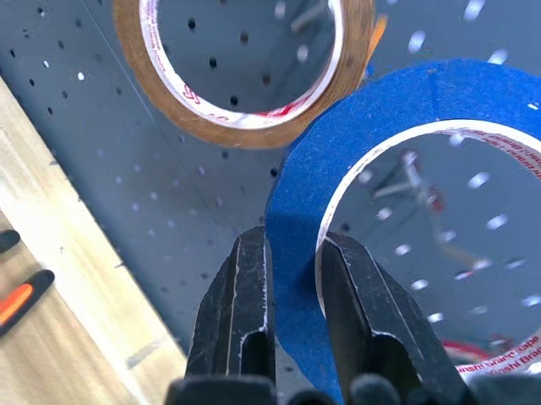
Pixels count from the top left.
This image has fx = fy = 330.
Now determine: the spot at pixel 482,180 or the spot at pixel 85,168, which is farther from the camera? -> The spot at pixel 85,168.
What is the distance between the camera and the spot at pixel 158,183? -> 26.5 centimetres.
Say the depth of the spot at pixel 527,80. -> 9.4 centimetres.
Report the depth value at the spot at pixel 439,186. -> 18.7 centimetres.
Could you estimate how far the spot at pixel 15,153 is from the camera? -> 26.0 centimetres.
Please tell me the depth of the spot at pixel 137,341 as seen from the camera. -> 28.3 centimetres.
